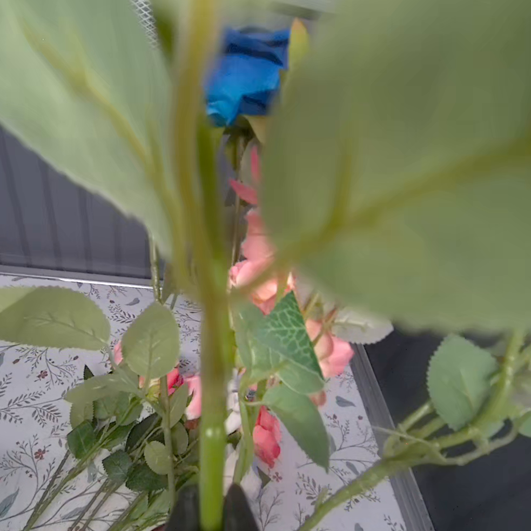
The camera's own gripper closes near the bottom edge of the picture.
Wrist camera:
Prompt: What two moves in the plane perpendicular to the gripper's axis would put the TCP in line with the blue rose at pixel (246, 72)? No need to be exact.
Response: 2 cm to the right, 10 cm up

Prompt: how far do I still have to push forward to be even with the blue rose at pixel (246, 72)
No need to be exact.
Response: 15 cm

